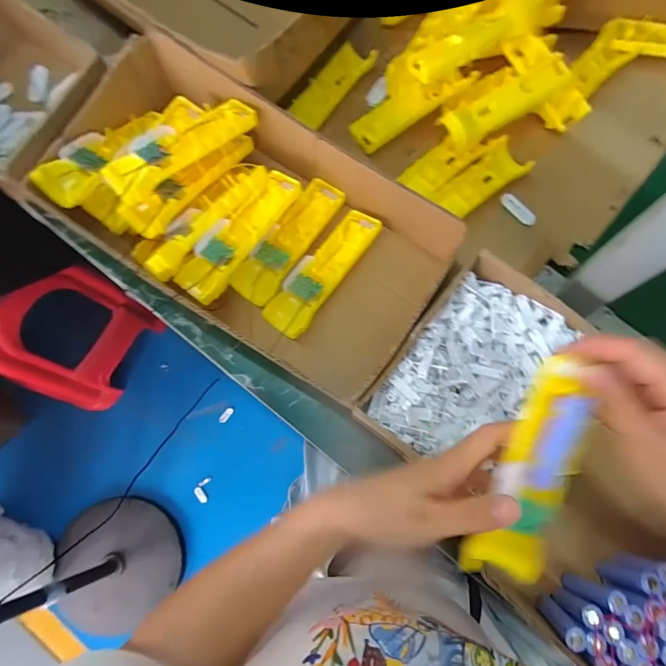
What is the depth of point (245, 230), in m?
0.38
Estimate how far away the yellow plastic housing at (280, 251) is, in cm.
41.6
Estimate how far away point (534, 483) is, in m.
0.24
